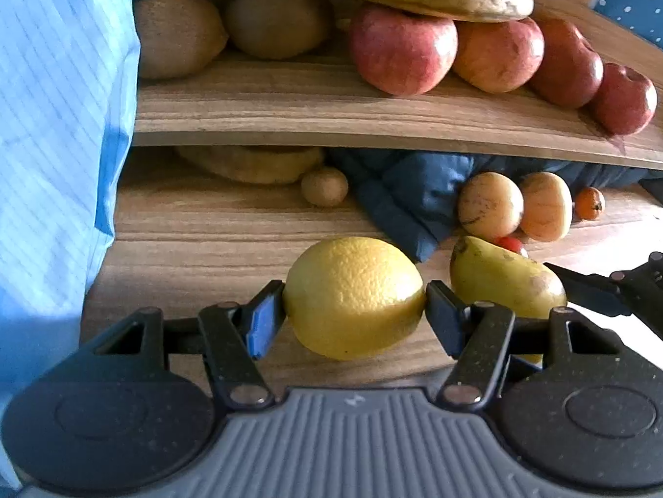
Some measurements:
Query: Imagine walking toward the camera from a point far beyond both objects along its line of sight. Which would you reach second, the yellow lemon or the small brown fruit at x=324, y=186?
Result: the yellow lemon
Query: Moving at the same steady speed straight from the camera, which could the gripper reach first, the small brown fruit at x=324, y=186 or the yellow lemon?
Result: the yellow lemon
Query: Viewing this photo on a small screen that starts at the top and scrolls down, which of the small brown fruit at x=324, y=186 or the yellow lemon comes into view first?
Result: the small brown fruit
